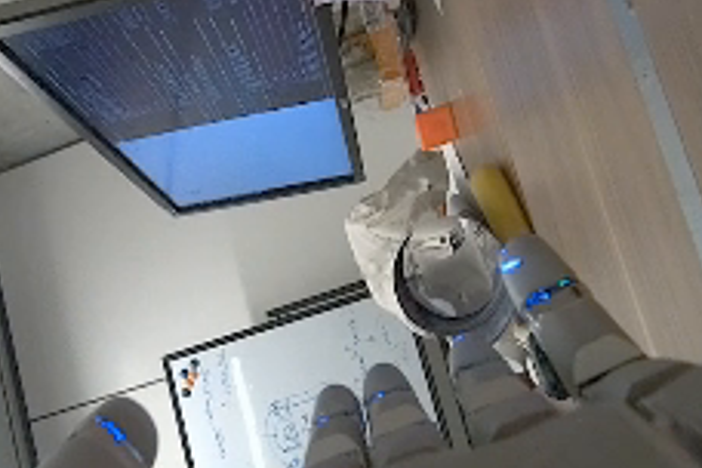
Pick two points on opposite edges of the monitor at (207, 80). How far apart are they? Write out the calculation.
Physical size ≈ 36.5 cm
Edges: (59, 112), (336, 54)
Size in pixels = sqrt((336 - 59)^2 + (112 - 54)^2) = 283 px
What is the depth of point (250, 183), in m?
1.231
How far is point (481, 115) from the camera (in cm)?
78.3
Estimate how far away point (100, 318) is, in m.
2.542
